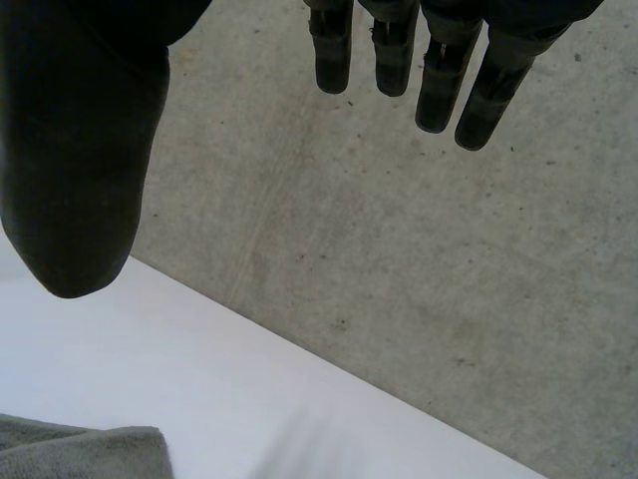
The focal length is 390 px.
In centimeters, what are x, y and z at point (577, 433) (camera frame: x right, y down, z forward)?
(40.3, 30.3, 59.8)

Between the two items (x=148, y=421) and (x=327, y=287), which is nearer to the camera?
(x=148, y=421)

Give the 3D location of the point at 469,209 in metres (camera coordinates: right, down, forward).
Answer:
(0.241, -0.043, 0.615)

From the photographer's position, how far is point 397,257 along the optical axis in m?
0.652

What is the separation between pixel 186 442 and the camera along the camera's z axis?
0.422 m

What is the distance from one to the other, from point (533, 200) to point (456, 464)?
15.71 inches

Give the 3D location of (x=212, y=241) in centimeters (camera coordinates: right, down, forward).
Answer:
(-19.5, 1.1, 74.5)

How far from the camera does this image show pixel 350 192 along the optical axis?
0.666 metres

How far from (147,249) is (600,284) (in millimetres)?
789

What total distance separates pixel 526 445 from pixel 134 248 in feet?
2.583

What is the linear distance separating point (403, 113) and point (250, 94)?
0.273 metres

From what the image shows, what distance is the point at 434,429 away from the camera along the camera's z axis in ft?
2.010

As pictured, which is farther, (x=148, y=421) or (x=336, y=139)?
(x=336, y=139)

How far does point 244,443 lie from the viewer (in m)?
0.449

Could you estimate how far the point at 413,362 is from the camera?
25.90 inches

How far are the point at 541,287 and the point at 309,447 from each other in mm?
413

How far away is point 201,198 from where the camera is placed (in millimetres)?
745

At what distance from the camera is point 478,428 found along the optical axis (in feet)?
2.088

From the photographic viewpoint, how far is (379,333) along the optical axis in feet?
2.199

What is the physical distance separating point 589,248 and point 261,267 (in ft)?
1.724
